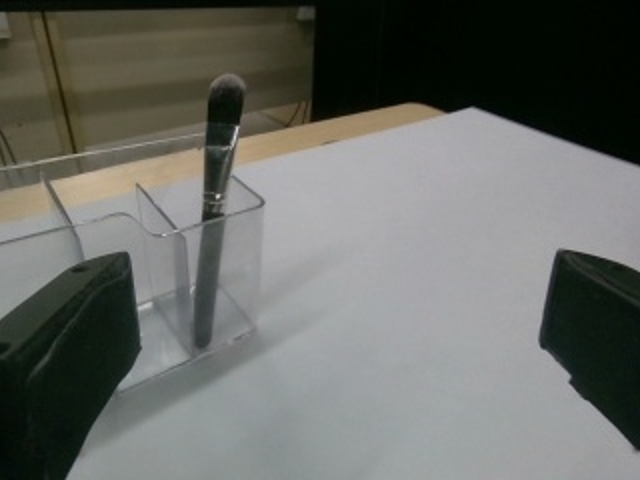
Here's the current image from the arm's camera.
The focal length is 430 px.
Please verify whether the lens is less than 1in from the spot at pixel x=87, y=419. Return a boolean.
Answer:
false
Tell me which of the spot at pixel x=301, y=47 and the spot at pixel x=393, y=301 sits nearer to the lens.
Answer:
spot at pixel x=393, y=301
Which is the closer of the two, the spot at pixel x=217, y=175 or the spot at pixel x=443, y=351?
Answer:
spot at pixel x=217, y=175
